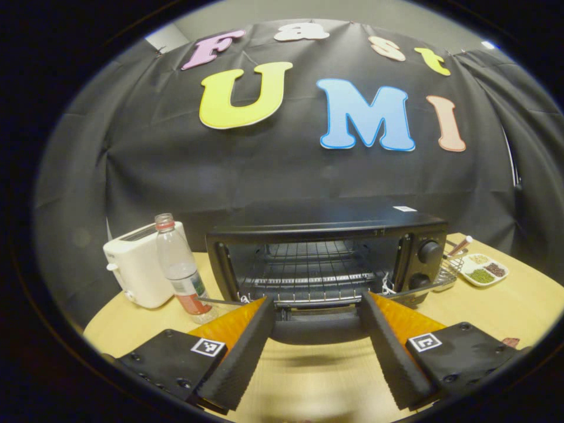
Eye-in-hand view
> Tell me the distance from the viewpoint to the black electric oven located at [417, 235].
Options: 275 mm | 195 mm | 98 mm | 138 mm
195 mm
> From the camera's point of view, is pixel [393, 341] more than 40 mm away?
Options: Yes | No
Yes
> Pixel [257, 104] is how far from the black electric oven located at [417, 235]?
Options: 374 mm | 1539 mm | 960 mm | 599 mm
599 mm
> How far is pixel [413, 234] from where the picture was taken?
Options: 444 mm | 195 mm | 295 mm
195 mm
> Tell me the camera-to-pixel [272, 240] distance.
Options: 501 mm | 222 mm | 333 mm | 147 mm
222 mm
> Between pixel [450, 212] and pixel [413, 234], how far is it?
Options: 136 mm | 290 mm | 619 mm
619 mm
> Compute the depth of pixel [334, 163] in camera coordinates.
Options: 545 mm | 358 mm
545 mm
